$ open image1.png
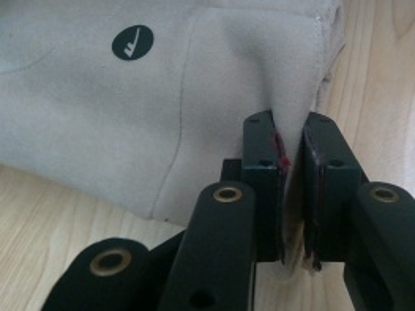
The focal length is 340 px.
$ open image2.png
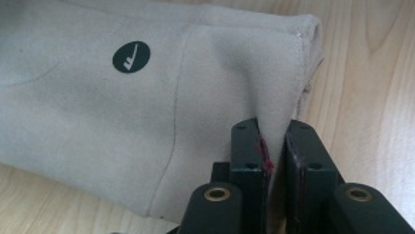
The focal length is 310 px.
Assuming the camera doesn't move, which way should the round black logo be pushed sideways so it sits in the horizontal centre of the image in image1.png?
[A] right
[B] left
A
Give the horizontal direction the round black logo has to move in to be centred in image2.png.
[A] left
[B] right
B
